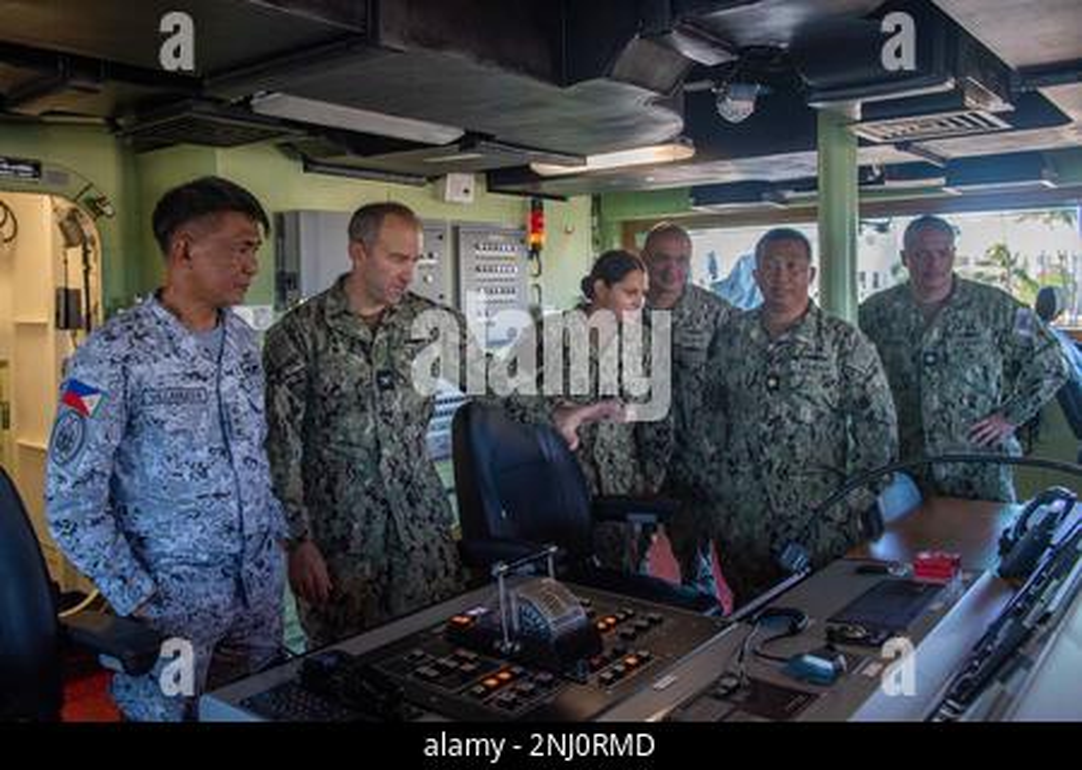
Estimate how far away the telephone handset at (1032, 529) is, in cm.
213.1
